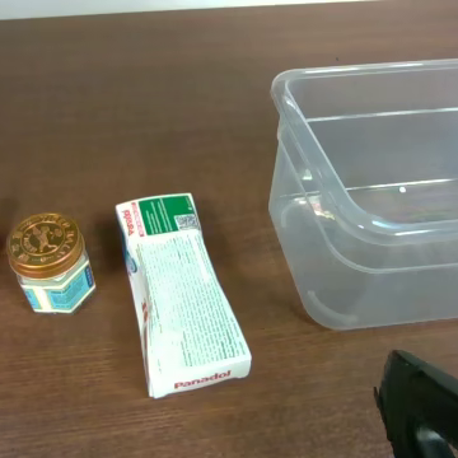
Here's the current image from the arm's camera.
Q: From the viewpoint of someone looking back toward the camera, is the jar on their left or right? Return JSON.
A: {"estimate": "right"}
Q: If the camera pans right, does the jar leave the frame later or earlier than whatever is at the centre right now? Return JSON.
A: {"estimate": "earlier"}
